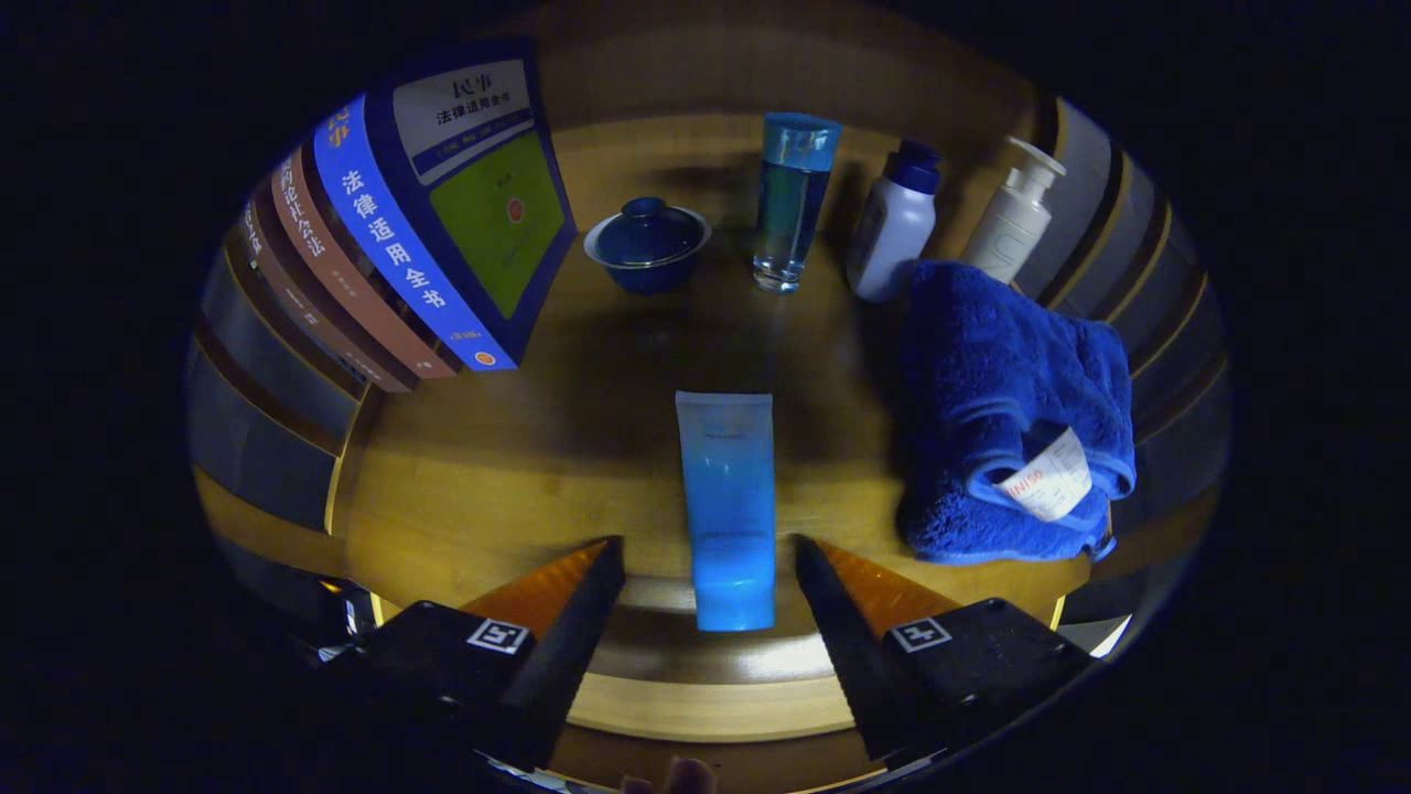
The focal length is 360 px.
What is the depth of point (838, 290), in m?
0.23
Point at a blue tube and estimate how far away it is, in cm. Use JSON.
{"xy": [728, 420], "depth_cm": 16.3}
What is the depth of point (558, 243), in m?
0.23
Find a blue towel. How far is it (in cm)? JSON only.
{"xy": [1016, 376], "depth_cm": 10.5}
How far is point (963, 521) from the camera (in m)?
0.11
